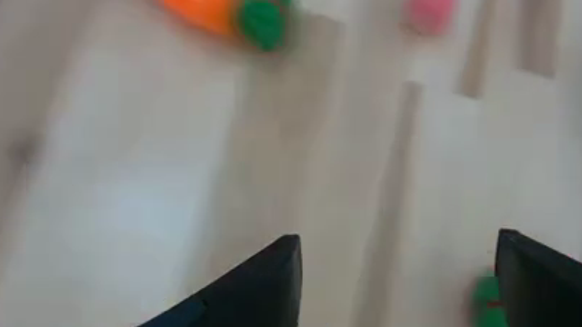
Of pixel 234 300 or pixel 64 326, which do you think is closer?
pixel 234 300

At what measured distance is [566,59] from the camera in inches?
10.39

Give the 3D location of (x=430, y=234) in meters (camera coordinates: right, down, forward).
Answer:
(0.075, 0.038, 0.245)

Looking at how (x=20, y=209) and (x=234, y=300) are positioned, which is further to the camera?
(x=20, y=209)

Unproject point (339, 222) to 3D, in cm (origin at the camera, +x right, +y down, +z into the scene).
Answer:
(2.6, 3.1, 24.6)

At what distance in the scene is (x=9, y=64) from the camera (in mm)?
261

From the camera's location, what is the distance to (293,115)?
257 millimetres

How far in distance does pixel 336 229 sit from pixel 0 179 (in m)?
0.169

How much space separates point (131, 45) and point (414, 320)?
209 mm

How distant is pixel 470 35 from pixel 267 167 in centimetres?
14.2

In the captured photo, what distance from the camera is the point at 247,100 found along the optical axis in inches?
10.18

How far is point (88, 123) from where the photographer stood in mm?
256

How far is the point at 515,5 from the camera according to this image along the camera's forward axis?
27.0 cm

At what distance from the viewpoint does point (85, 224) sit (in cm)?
24.6

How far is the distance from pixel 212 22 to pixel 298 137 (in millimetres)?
73

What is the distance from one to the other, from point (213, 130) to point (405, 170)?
0.345 ft

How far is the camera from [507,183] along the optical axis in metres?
0.250

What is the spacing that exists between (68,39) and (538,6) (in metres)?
0.270

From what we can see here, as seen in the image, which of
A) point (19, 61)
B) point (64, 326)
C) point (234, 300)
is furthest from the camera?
point (19, 61)

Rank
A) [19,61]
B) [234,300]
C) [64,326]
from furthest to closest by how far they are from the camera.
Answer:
[19,61]
[64,326]
[234,300]

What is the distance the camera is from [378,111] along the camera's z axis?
0.845 ft

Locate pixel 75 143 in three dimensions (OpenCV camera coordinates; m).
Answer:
(-0.108, -0.010, 0.254)

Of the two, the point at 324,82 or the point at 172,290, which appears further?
the point at 324,82
